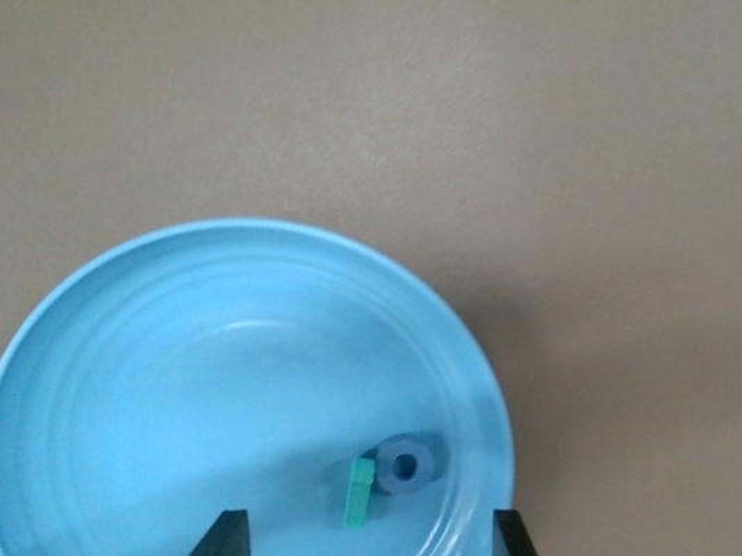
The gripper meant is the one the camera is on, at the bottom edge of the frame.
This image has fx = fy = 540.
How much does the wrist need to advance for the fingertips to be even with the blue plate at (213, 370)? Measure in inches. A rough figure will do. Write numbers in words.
two inches

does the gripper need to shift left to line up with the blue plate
yes

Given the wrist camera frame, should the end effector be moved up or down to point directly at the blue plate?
up

